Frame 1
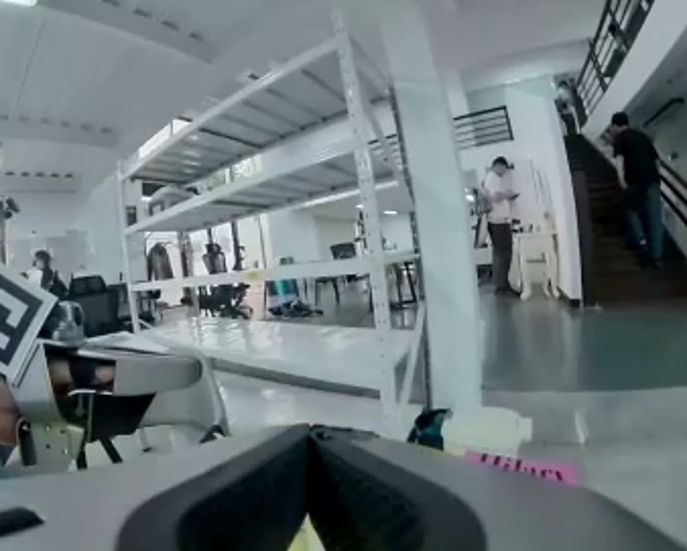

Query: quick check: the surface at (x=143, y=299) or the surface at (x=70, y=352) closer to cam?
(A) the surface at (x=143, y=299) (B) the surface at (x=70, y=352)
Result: B
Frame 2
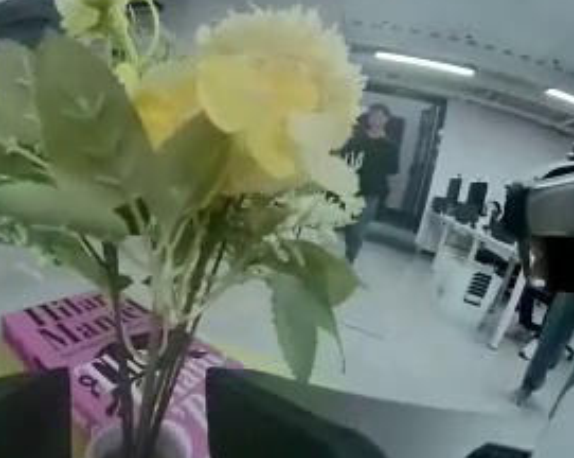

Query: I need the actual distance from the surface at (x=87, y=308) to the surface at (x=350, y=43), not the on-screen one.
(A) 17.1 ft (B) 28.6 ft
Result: A
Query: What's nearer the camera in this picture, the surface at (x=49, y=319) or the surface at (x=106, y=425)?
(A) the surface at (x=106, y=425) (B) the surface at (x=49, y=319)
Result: A
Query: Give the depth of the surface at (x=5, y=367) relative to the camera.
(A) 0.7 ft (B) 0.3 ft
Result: A
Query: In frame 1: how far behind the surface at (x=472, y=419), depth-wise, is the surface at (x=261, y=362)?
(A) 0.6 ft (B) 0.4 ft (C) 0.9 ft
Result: C
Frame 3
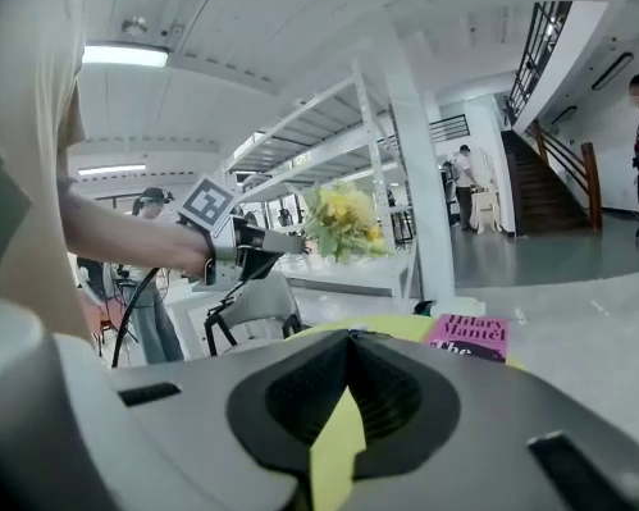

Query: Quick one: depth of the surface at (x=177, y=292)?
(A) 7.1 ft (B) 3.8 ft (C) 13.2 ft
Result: B
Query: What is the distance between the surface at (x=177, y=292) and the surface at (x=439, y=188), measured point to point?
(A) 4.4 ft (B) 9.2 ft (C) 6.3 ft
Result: C
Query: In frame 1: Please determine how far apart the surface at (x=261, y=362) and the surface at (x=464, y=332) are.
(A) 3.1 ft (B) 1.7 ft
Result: A
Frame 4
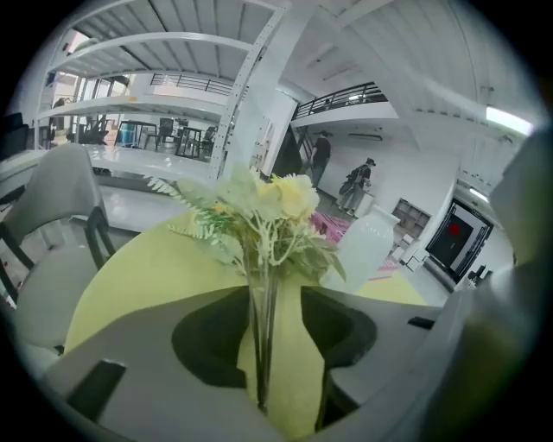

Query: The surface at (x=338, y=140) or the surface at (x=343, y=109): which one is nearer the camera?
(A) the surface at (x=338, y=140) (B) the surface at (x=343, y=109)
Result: B
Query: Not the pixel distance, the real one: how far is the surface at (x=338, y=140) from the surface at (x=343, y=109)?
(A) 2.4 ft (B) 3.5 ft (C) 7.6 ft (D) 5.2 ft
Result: D
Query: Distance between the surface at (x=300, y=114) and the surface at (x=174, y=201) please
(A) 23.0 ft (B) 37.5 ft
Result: A
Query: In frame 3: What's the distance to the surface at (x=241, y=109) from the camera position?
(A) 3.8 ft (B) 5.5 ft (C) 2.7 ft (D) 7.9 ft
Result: D
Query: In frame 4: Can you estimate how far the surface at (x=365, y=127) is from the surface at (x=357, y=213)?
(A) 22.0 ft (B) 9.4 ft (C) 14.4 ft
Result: B
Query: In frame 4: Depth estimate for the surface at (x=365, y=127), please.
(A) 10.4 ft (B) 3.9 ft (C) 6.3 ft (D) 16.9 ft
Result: A
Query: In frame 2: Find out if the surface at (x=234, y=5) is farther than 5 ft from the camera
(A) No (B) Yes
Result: B
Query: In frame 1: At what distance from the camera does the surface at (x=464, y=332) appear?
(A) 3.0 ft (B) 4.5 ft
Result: B
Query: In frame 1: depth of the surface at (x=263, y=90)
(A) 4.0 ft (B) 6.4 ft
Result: A
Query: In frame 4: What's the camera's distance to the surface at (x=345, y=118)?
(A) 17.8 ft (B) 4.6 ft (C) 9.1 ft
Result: C
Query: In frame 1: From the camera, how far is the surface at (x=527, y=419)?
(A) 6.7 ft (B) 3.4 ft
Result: B
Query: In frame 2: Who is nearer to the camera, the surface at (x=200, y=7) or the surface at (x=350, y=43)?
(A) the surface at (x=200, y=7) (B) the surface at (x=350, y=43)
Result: A
